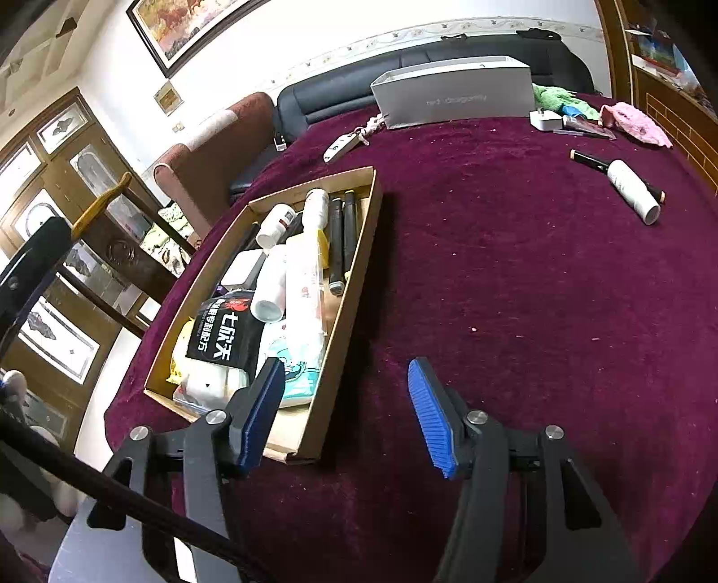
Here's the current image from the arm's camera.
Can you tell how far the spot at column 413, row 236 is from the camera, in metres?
That's 0.263 m.

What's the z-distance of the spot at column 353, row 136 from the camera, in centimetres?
The spot at column 353, row 136 sits about 44.6 cm away.

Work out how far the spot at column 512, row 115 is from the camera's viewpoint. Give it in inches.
It's roughly 13.4 in from the lens.

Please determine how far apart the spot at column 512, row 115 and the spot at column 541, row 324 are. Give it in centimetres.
Roughly 41.0 cm in a straight line.

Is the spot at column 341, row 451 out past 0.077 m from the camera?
yes

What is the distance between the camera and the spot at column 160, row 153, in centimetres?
Around 215.1 cm.

